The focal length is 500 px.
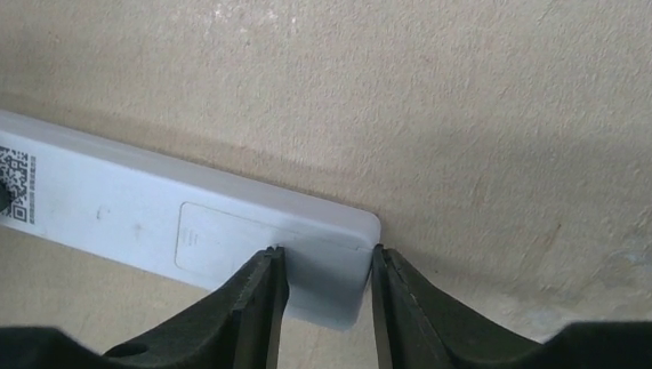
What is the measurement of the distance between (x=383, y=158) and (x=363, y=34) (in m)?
0.04

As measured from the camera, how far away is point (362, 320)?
7.02 inches

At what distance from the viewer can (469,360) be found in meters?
0.06

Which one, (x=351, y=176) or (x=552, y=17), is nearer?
(x=552, y=17)

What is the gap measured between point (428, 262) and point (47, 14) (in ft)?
0.51

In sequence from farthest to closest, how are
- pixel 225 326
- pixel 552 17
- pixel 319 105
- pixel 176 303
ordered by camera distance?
1. pixel 176 303
2. pixel 319 105
3. pixel 552 17
4. pixel 225 326

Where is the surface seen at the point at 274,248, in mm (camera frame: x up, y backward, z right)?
(-19, -150, -15)

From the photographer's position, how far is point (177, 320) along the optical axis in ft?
0.30

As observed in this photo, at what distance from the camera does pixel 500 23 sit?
0.465 feet

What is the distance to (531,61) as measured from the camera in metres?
0.14

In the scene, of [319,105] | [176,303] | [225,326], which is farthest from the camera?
[176,303]

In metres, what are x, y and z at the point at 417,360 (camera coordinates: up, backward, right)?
(-0.030, -0.084, 0.015)

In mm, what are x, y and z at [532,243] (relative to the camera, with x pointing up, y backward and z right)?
(-19, -158, 66)

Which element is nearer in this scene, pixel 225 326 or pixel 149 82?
pixel 225 326

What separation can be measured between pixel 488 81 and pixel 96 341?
18.2 cm

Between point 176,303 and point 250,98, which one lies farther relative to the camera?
point 176,303

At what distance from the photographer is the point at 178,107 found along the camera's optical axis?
170mm

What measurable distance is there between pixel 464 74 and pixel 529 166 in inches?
1.37

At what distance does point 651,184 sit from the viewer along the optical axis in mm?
146

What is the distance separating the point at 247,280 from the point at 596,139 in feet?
0.36

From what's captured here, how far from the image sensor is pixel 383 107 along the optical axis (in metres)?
0.16

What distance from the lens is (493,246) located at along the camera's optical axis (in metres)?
0.16

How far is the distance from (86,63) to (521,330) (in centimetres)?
17.5
